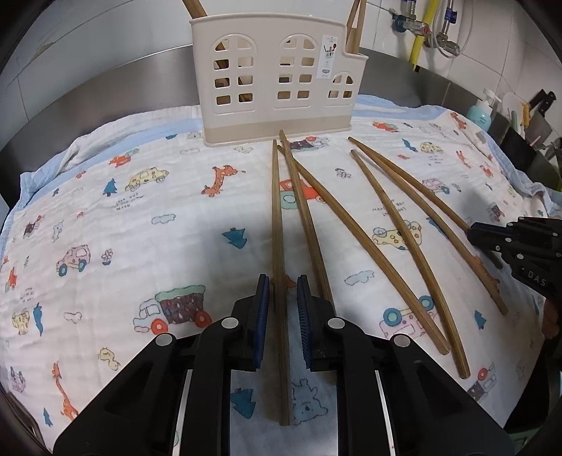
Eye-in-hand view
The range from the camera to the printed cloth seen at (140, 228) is 146 mm.
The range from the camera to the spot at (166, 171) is 189 mm.
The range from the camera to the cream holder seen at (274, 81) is 177 mm.
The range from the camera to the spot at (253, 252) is 142 mm.
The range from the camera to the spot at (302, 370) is 98 mm.
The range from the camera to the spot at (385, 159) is 217 mm.
